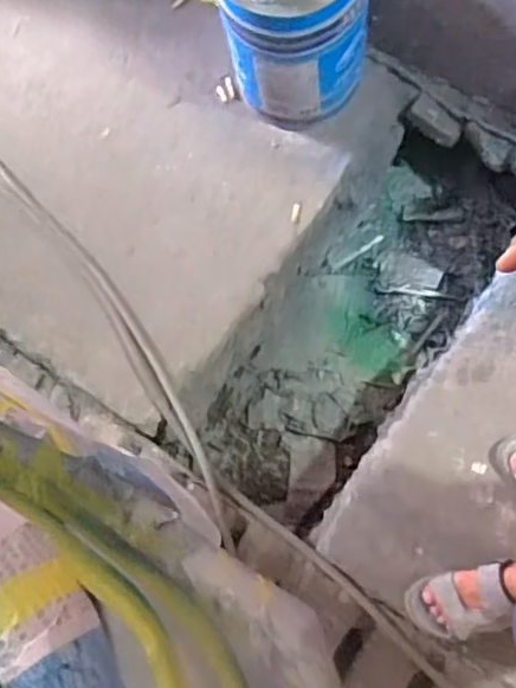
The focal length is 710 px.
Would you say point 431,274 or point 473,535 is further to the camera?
point 431,274

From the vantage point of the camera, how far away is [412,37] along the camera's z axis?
1.522 m

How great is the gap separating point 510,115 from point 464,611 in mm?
1056

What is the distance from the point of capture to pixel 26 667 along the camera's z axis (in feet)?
0.786

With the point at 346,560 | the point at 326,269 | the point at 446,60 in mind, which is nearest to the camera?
the point at 346,560

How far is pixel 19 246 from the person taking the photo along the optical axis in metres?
1.497

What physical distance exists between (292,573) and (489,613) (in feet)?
1.127

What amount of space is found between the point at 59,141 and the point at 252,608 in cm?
132.7

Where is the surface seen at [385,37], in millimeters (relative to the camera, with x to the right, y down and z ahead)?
(281, -675, 1547)

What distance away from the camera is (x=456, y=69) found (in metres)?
1.549

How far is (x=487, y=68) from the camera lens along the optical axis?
4.941ft

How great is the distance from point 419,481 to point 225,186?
0.750 metres

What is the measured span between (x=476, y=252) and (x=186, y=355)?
76.9cm

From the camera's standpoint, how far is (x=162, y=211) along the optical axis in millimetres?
1565

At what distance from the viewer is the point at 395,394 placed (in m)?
1.604

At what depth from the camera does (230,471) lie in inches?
63.71

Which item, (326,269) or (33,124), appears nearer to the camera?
(33,124)

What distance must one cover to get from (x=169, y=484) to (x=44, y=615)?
2.671ft

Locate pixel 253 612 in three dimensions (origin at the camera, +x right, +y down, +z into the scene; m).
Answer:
(-0.002, 0.179, 0.476)

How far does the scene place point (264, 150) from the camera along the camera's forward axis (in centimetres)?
155.5

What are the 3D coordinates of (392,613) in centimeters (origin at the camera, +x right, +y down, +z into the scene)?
(23.7, 47.5, 124.7)

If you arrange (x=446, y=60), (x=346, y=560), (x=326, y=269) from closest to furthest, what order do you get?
(x=346, y=560) → (x=446, y=60) → (x=326, y=269)

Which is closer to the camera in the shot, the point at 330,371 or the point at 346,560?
the point at 346,560
